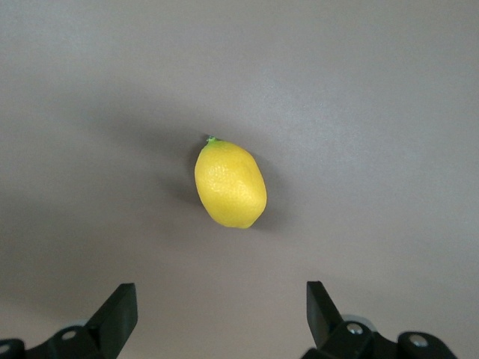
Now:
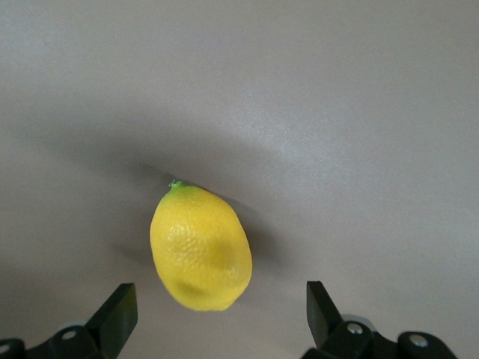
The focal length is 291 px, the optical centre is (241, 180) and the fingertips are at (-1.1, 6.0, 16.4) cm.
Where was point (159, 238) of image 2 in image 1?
[202, 174]
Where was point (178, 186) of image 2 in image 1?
[213, 140]
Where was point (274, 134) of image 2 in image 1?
[282, 103]
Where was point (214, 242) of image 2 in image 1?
[241, 176]
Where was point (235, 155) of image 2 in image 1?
[253, 119]
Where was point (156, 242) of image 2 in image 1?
[200, 176]
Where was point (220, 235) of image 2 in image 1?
[245, 172]
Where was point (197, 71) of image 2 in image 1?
[224, 55]
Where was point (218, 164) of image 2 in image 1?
[241, 125]
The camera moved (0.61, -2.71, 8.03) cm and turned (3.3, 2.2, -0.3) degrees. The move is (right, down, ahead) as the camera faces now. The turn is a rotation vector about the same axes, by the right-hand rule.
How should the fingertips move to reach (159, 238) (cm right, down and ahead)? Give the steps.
Match in image 1: (202, 174)
Lens distortion: small
Corrected for the turn = (202, 174) rotated by (-3.3, -2.2, 0.3) degrees = (191, 191)
Parallax in y = 191 − 238 = -47 px
Pixels from centre = 191 − 180 = 11 px
Depth = (focal length × move down − pixels from centre × move ahead) / parallax = (291 × (-2.71) − 11 × 8.03) / (-47) = (-788.61 − 88.33) / (-47) = -876.94 / (-47) = 18.7 cm
Right of the camera = (x − centre x) × depth / focal length = (159 − 241) × 18.7 / 291 = -5.3 cm
Down from the camera = (y − centre y) × depth / focal length = (238 − 180) × 18.7 / 291 = 3.7 cm
From the fingertips = (right, down, depth) − fingertips = (-5.3, 3.7, 18.7) − (-1.1, 6.0, 16.4) = (-4.2, -2.3, 2.3) cm
If I closed now, would that point be between the fingertips? no
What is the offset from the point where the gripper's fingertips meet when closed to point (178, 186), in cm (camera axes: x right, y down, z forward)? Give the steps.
Match in image 1: (213, 140)
Lens distortion: small
Corrected for the turn = (213, 140) rotated by (-3.3, -2.2, 0.3) degrees = (202, 157)
Parallax in y = 157 − 186 = -29 px
Pixels from centre = 157 − 180 = -23 px
Depth = (focal length × move down − pixels from centre × move ahead) / parallax = (291 × (-2.71) − (-23) × 8.03) / (-29) = (-788.61 − (-184.69)) / (-29) = -603.92 / (-29) = 20.8 cm
Right of the camera = (x − centre x) × depth / focal length = (178 − 241) × 20.8 / 291 = -4.5 cm
Down from the camera = (y − centre y) × depth / focal length = (186 − 180) × 20.8 / 291 = 0.4 cm
From the fingertips = (right, down, depth) − fingertips = (-4.5, 0.4, 20.8) − (-1.1, 6.0, 16.4) = (-3.4, -5.6, 4.4) cm
If I closed now, would that point be between the fingertips? no
